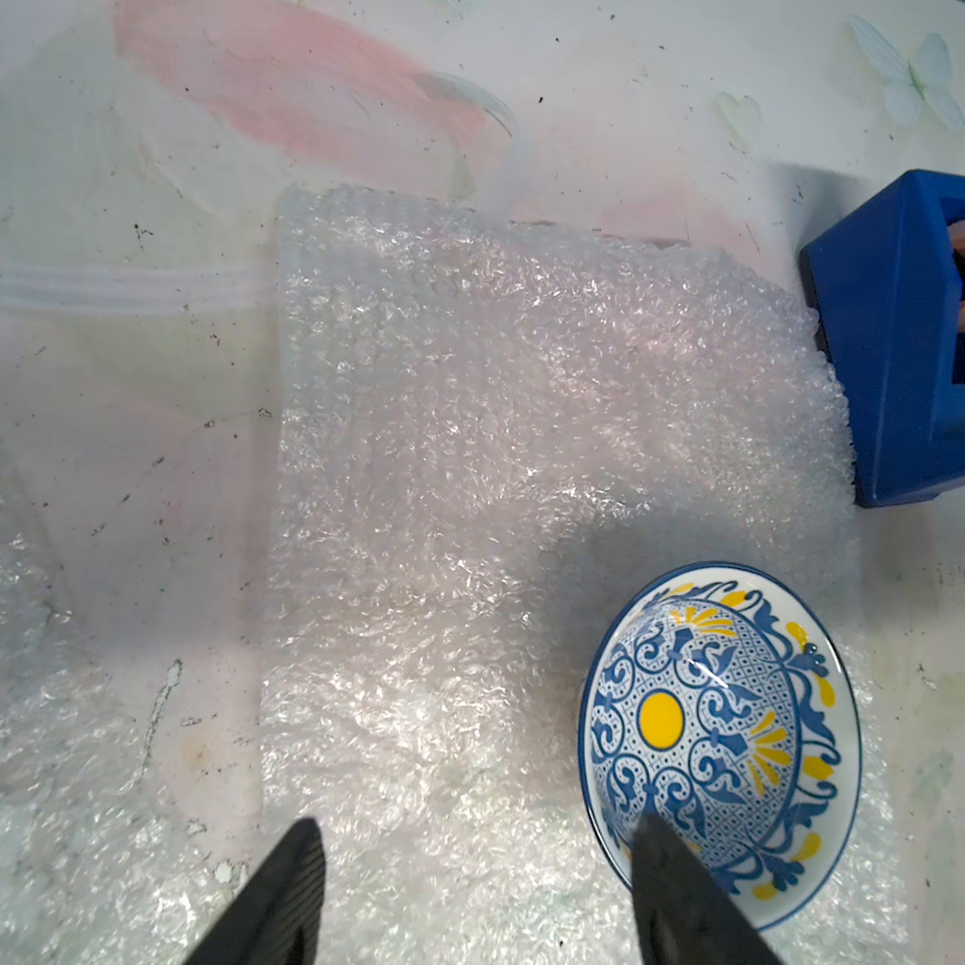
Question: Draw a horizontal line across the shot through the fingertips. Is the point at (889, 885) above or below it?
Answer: Below.

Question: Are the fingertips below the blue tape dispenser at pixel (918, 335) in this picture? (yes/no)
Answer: Yes.

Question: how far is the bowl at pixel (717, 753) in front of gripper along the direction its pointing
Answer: Roughly 0.104 m.

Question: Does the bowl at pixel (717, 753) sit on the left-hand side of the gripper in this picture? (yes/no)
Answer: No

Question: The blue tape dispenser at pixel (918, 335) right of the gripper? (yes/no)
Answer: Yes

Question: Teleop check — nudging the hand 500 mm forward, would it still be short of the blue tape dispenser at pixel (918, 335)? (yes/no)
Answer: No

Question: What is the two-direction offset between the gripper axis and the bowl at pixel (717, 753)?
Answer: Right 0.104 m and down 0.107 m.

